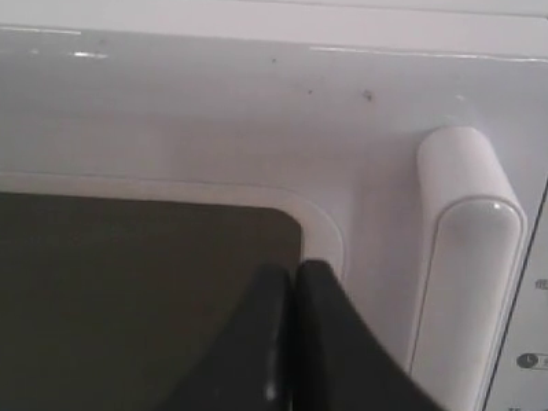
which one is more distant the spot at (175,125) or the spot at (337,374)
the spot at (175,125)

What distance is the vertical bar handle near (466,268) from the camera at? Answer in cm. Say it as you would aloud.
sixteen centimetres

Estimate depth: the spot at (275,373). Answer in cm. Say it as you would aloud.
eight centimetres

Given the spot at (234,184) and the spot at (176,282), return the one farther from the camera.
the spot at (176,282)

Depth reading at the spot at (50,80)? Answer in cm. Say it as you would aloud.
seventeen centimetres

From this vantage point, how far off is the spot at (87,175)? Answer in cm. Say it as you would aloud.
nineteen centimetres

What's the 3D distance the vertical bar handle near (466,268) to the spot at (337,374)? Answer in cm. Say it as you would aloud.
eight centimetres

